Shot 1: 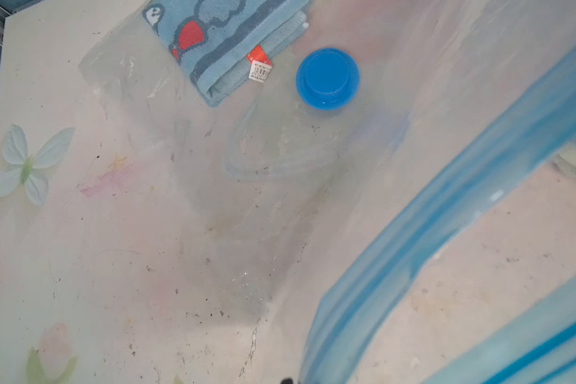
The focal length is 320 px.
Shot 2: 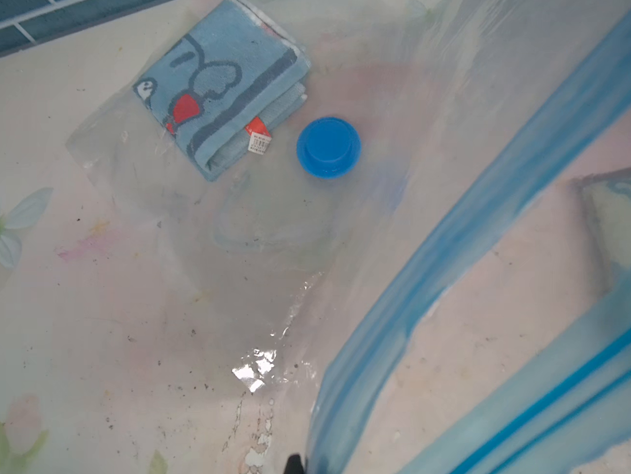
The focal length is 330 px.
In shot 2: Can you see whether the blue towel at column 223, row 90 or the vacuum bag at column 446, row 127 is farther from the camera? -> The blue towel.
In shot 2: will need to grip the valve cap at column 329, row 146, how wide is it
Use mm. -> Approx. 55 mm.
